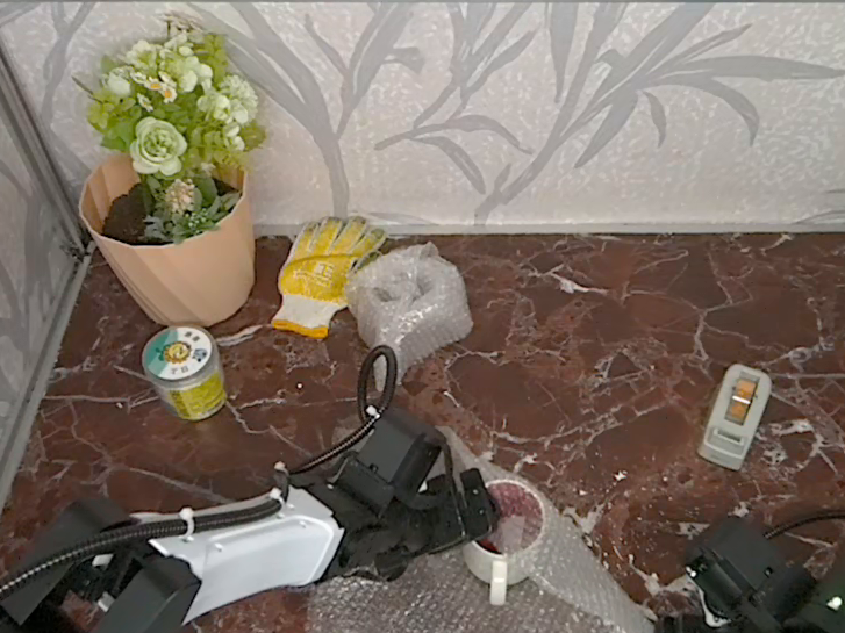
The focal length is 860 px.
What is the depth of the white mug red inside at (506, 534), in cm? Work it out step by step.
Opposite edges: (488, 586), (524, 483)
Actual size ≈ 11.0 cm
Apparent size = √((524 - 488)² + (586 - 483)²) = 109 px
Distance from the camera = focal length · actual size / apparent size = 860 · 11.0 / 109 = 86.8 cm
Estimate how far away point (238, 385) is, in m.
1.067
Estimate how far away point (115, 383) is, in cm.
107.2
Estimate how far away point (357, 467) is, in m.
0.730
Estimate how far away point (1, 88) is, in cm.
104.1
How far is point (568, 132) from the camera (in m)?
1.152
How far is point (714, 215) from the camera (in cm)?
126.4
